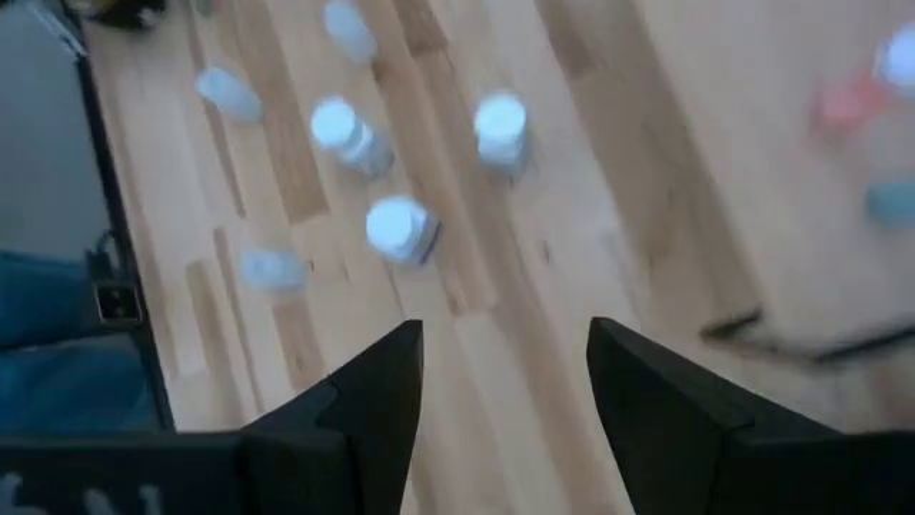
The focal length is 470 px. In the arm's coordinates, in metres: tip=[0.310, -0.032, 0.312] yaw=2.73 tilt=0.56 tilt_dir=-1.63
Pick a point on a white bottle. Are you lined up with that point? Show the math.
White bottle: pixel (345, 135)
Going straight down, the gripper lands at: (551, 340)
Offset right in the picture ≈ -0.161 m
Offset up in the picture ≈ 0.166 m
Picture right, in the arm's axes = (cos(yaw), sin(yaw)) = (cos(2.73), sin(2.73)) = (-0.916, 0.400)
Picture up, in the arm's axes = (-sin(yaw), cos(yaw)) = (-0.400, -0.916)
Move = offset right · picture right + offset up · picture up = -0.161 · (-0.916, 0.400) + 0.166 · (-0.400, -0.916) = (0.081, -0.216) m
Target = tip + move = (0.310, -0.032) + (0.081, -0.216) = (0.391, -0.248) m
Distance to move = √(0.081² + (-0.216)²) = 0.231 m
Lined up (within 0.02 m)? 0.231 ≥ 0.02, so no
